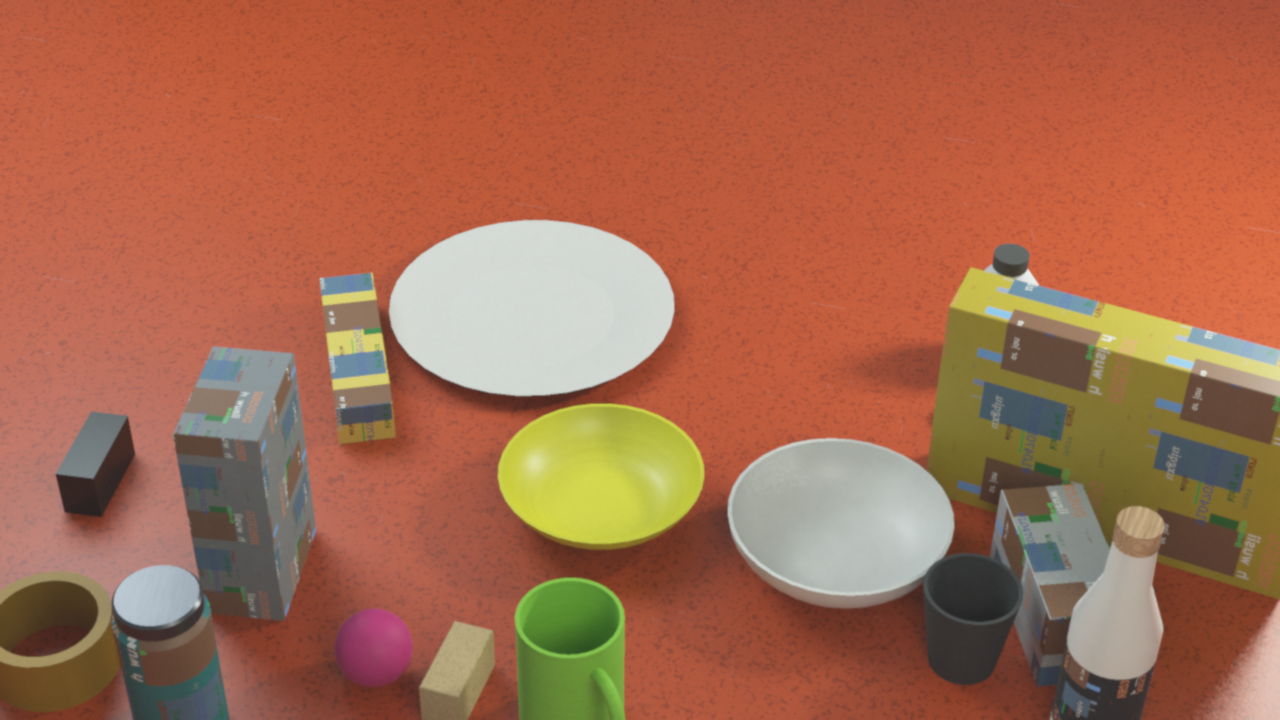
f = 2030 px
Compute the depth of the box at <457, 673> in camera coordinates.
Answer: 4.8 feet
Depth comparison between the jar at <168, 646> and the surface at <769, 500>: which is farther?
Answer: the surface at <769, 500>
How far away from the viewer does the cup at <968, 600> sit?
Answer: 5.0 feet
